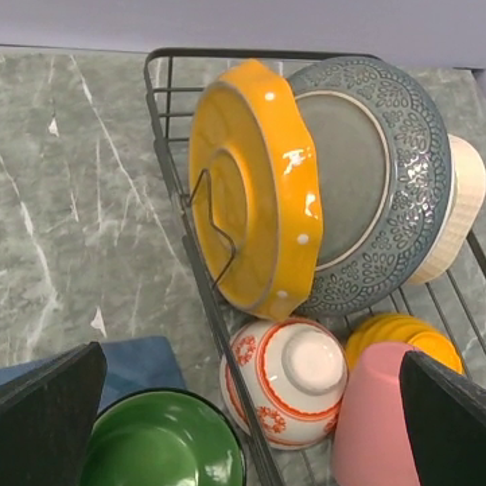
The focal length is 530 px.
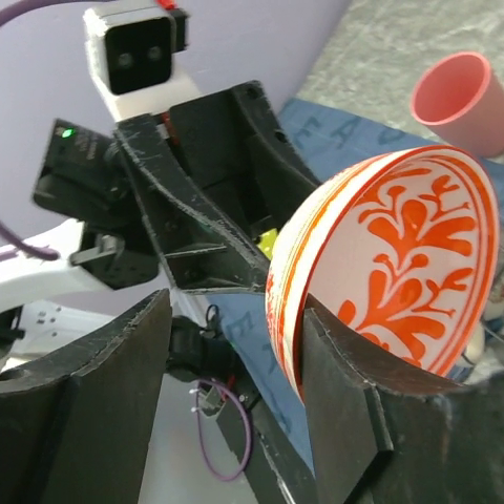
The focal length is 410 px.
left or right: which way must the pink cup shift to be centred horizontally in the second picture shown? left
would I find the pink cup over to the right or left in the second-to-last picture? right
